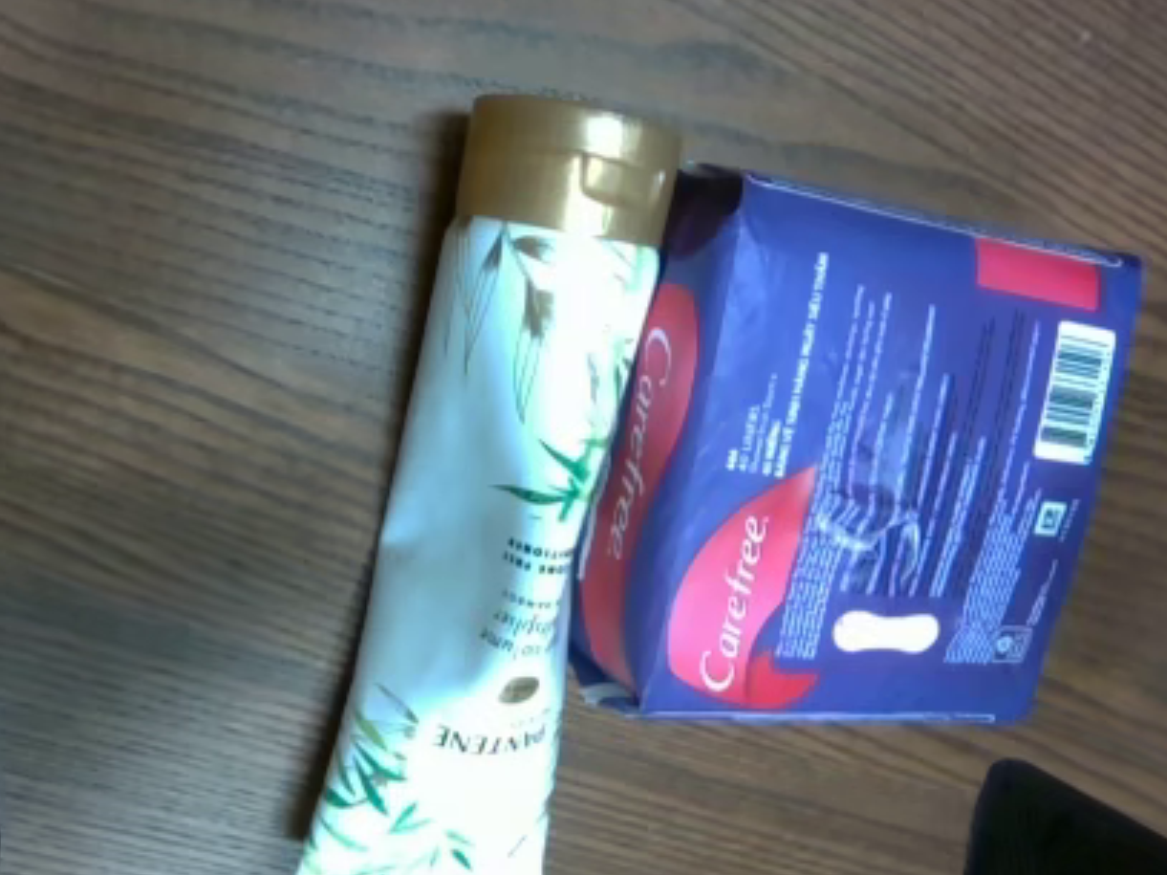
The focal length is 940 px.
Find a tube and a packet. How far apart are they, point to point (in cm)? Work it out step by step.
Tube: pixel (428, 824), depth ≈ 22.9 cm
Packet: pixel (838, 526), depth ≈ 20.9 cm
Difference in the image plane ≈ 11.9 cm
Depth difference = 22.9 − 20.9 = 2.0 cm
Distance = √(difference in the image plane² + depth difference²) = √(11.9² + 2.0²) = 12.1 cm
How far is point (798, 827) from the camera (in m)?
0.298
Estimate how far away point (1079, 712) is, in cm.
31.8
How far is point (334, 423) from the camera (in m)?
0.235
